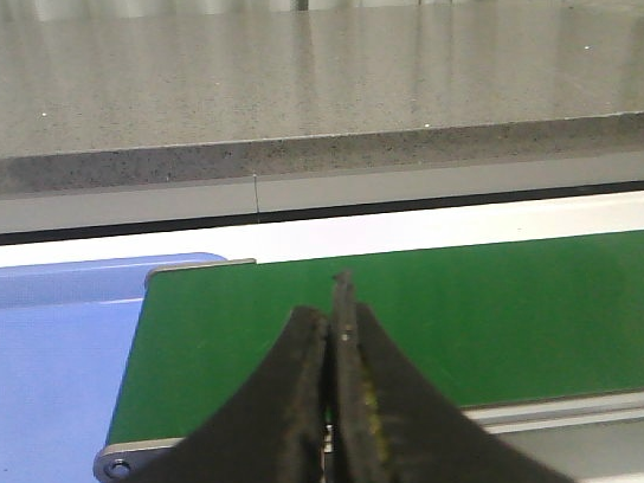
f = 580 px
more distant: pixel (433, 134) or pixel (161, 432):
Pixel (433, 134)
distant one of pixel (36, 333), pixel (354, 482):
Pixel (36, 333)
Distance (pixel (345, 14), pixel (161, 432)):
88 centimeters
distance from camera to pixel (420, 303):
39 centimeters
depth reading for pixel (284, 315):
39 centimeters
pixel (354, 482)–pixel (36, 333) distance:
47 centimeters
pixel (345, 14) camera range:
102 centimeters
